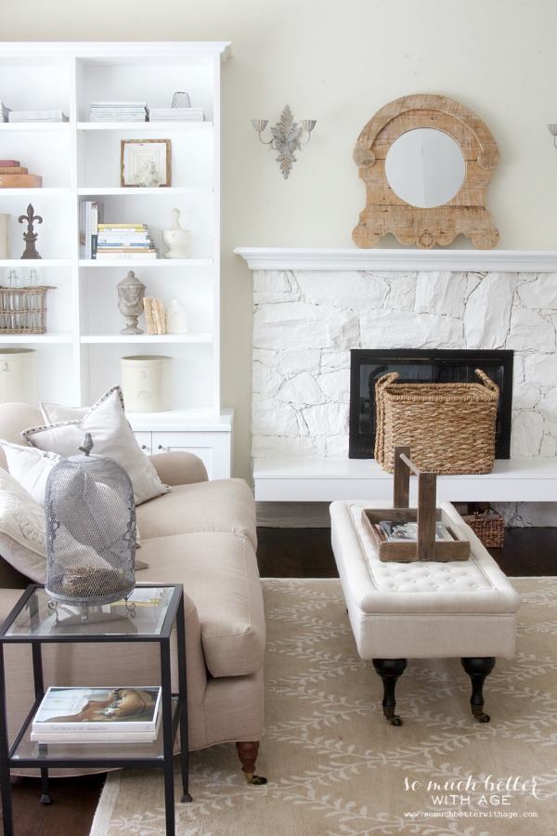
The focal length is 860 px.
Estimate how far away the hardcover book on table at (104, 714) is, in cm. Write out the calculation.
Edges: (34, 715), (161, 714)
Real size ~ 27.4 cm
Apparent size = sqrt((161 - 34)**2 + (715 - 714)**2) = 127 px
Distance from the camera = focal length * real size / apparent size = 860 * 27.4 / 127 = 185.5 cm
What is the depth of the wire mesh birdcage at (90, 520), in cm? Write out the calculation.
Edges: (87, 433), (89, 606)
Real size ~ 39.7 cm
Apparent size = sqrt((89 - 87)**2 + (606 - 433)**2) = 173 px
Distance from the camera = focal length * real size / apparent size = 860 * 39.7 / 173 = 197.4 cm
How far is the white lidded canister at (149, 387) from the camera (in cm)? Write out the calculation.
Edges: (145, 355), (145, 413)
Real size ~ 29.1 cm
Apparent size = 413 - 355 = 58 px
Distance from the camera = focal length * real size / apparent size = 860 * 29.1 / 58 = 431.5 cm
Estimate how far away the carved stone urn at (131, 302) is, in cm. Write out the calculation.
Edges: (131, 271), (131, 334)
Real size ~ 31.9 cm
Apparent size = 334 - 271 = 63 px
Distance from the camera = focal length * real size / apparent size = 860 * 31.9 / 63 = 435.5 cm
